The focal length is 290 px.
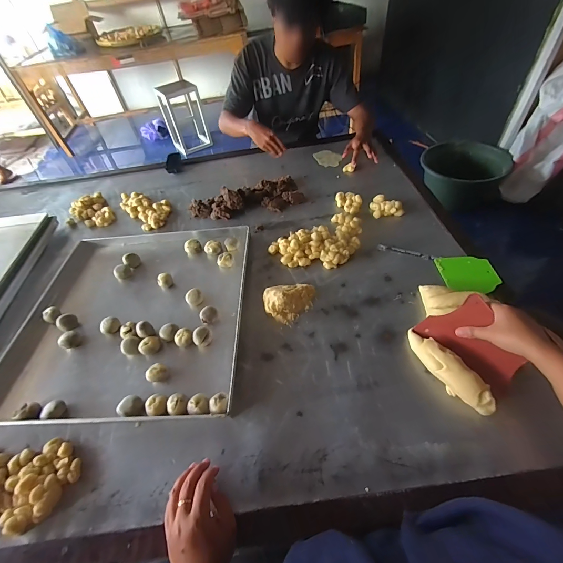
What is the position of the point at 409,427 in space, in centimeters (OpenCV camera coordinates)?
(21.0, 23.9, 47.7)

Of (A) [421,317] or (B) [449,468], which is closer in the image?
(B) [449,468]

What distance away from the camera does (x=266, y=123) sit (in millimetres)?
1258

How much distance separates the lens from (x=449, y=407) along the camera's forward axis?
48.7cm

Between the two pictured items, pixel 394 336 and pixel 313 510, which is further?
pixel 394 336

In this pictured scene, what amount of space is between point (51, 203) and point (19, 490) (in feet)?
3.001

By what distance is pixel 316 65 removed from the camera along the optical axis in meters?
1.155

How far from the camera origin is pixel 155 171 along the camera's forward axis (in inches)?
44.24

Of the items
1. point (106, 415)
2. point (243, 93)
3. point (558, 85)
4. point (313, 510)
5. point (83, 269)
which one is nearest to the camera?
point (313, 510)

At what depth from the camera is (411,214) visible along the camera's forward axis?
2.803ft

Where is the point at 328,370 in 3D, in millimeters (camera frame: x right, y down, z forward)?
(91, 171, 565)

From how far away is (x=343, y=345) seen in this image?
0.592 m

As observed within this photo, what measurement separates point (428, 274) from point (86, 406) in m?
0.750

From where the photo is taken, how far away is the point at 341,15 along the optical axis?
190.1 cm

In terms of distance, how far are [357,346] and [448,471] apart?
9.30 inches

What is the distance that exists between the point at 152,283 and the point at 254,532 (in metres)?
0.600

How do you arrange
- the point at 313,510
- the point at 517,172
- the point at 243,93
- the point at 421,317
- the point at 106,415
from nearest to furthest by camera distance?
the point at 313,510
the point at 106,415
the point at 421,317
the point at 243,93
the point at 517,172

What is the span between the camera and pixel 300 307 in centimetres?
66.0

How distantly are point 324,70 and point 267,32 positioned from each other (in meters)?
0.253

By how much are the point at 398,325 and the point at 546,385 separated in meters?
0.236

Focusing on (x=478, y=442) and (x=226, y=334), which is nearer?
(x=478, y=442)

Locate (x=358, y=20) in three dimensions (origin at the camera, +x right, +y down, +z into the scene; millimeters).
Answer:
(507, -1710, 1943)

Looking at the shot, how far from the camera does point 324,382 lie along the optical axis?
55.0 centimetres
